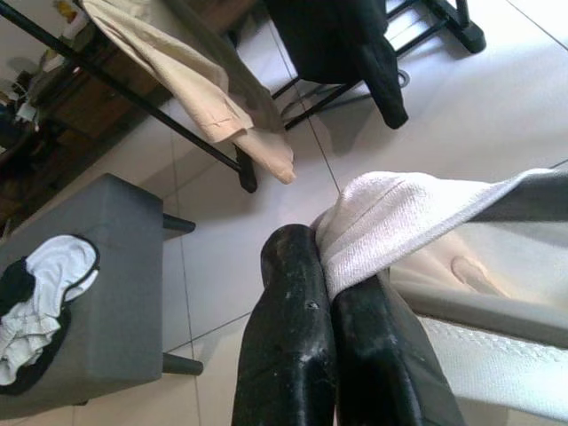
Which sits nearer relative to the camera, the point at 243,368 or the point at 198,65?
the point at 243,368

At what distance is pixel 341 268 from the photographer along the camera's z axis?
2.68 inches

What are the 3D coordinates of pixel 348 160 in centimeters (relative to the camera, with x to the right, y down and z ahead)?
(15.5, -13.1, 90.6)

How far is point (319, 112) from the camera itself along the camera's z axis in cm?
101.4

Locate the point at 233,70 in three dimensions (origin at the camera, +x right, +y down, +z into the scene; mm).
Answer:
(-107, -281, 704)

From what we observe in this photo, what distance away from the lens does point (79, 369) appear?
68.9cm

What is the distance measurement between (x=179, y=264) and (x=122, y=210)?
0.903ft

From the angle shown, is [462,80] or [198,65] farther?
[462,80]

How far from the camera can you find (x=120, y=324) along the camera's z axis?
0.761 m

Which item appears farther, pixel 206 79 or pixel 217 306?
pixel 217 306

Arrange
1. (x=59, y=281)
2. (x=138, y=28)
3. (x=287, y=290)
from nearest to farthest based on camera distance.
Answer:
(x=287, y=290), (x=138, y=28), (x=59, y=281)

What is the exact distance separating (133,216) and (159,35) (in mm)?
488

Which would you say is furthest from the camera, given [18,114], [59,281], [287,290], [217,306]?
[18,114]

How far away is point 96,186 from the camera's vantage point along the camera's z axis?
2.871 feet

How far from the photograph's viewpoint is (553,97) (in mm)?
722

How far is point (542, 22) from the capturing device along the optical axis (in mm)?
793

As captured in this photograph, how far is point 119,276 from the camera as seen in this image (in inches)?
31.48

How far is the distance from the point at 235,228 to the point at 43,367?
1.758ft

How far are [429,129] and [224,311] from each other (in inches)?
27.03

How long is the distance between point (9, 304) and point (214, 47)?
660mm

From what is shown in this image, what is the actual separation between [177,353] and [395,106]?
840 mm

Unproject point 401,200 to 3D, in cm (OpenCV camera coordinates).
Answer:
(2.2, -0.2, 6.9)

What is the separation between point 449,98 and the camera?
33.03 inches
